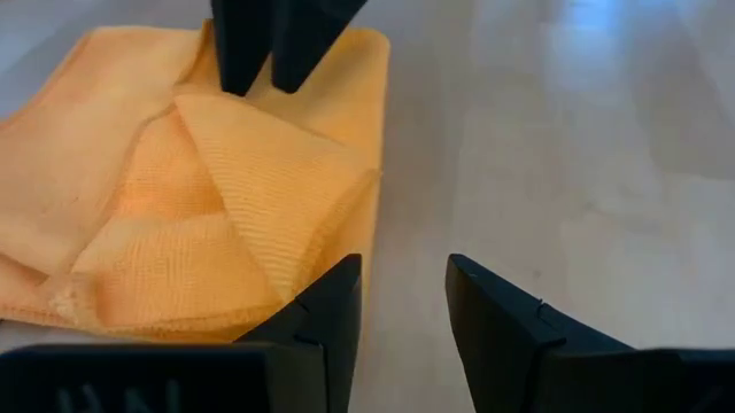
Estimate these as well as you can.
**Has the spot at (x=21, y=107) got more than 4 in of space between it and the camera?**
Yes.

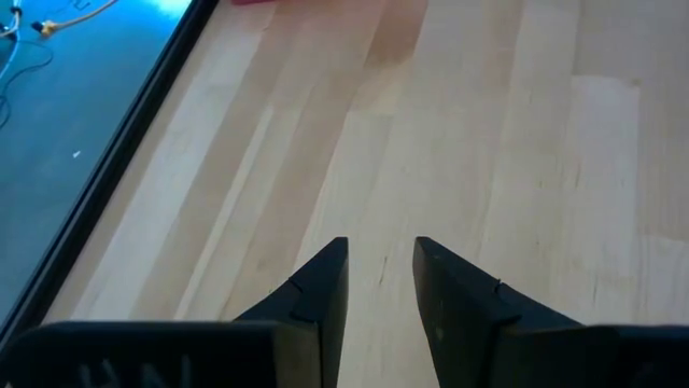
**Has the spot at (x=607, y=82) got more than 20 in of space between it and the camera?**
No.

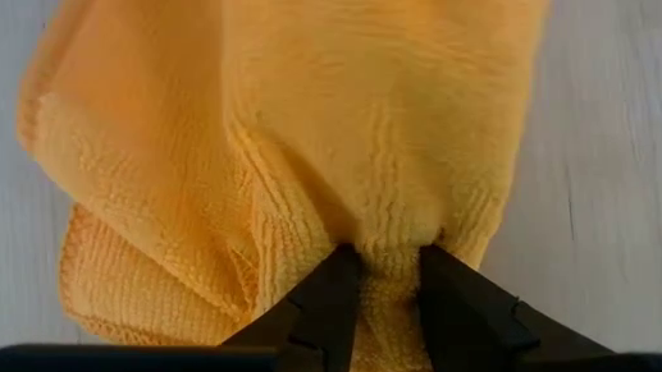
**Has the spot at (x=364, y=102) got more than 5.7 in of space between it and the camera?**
No.

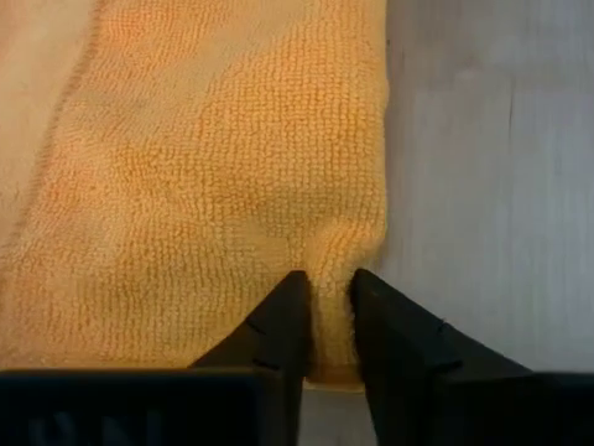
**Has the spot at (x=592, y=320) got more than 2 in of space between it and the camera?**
Yes.

